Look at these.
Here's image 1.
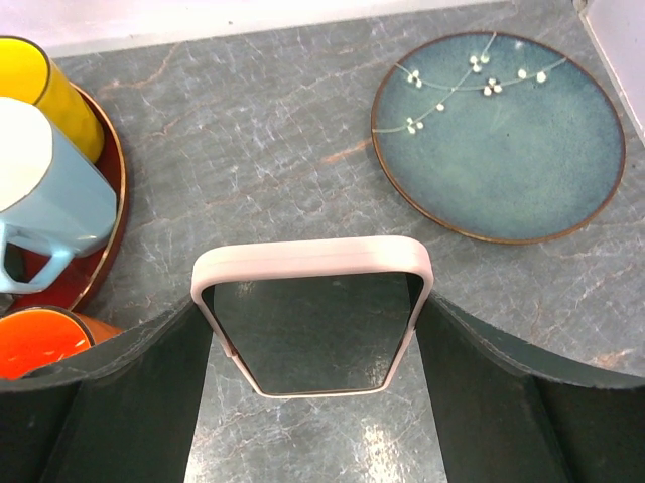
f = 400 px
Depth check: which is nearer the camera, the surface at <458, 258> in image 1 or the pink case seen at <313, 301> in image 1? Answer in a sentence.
Between the surface at <458, 258> in image 1 and the pink case seen at <313, 301> in image 1, the one closer to the camera is the pink case seen at <313, 301> in image 1.
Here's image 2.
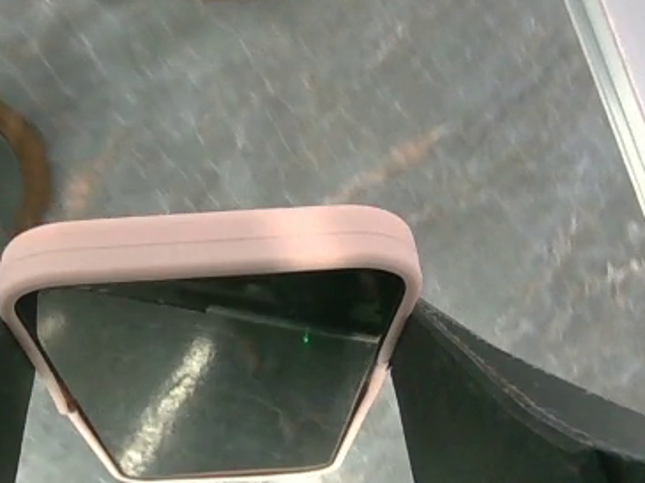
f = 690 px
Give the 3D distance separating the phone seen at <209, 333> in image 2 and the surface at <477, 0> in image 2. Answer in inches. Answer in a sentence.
The straight-line distance between the phone seen at <209, 333> in image 2 and the surface at <477, 0> in image 2 is 11.5 in.
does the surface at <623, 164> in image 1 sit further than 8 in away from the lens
yes
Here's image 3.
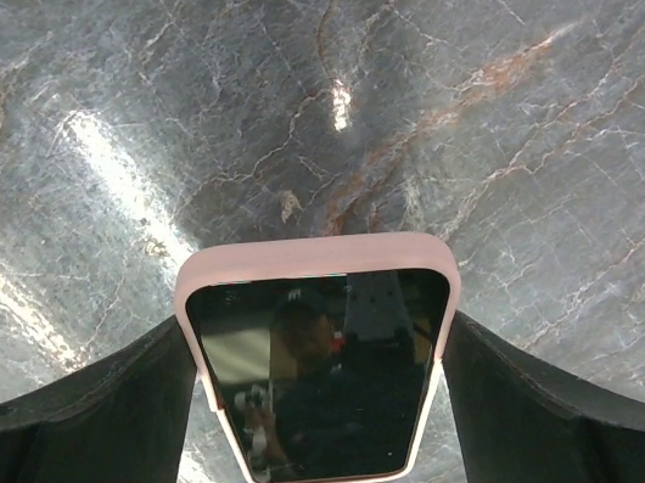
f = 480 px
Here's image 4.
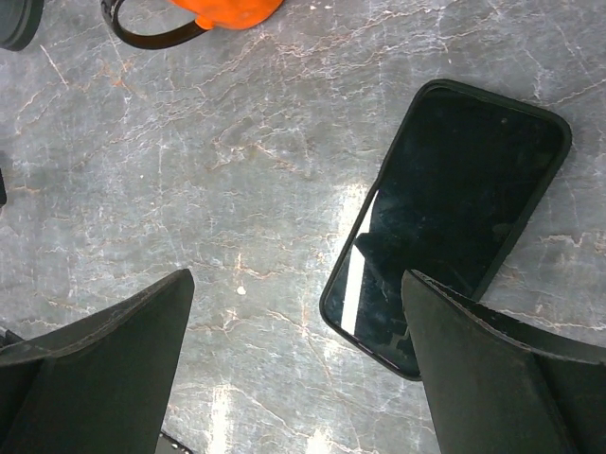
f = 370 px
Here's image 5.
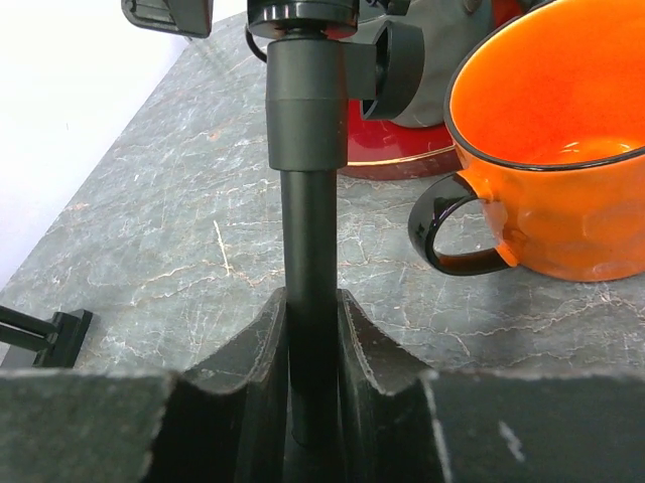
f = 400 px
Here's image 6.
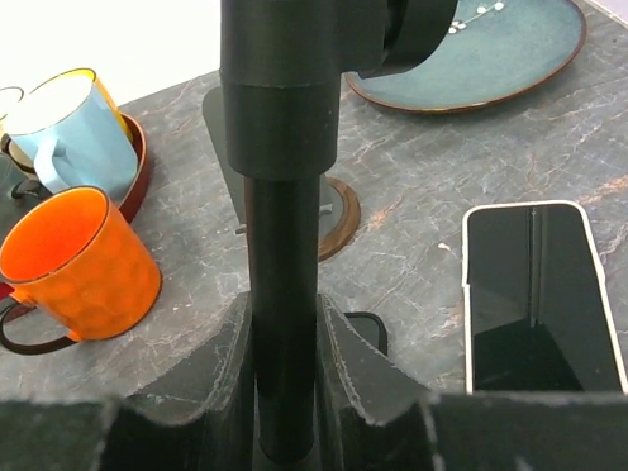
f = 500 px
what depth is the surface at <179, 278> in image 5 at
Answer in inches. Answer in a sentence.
The distance between the camera and the surface at <179, 278> in image 5 comes out to 12.8 in.
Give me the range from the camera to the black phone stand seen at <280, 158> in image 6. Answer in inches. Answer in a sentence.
The estimated depth of the black phone stand seen at <280, 158> in image 6 from the camera is 3.8 in.
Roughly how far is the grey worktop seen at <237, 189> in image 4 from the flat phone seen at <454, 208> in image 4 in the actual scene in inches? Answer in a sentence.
In the real scene, the grey worktop seen at <237, 189> in image 4 and the flat phone seen at <454, 208> in image 4 are separated by 5.8 in, point to point.
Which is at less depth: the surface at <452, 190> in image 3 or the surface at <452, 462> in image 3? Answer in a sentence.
For the surface at <452, 190> in image 3 versus the surface at <452, 462> in image 3, closer to the camera is the surface at <452, 190> in image 3.
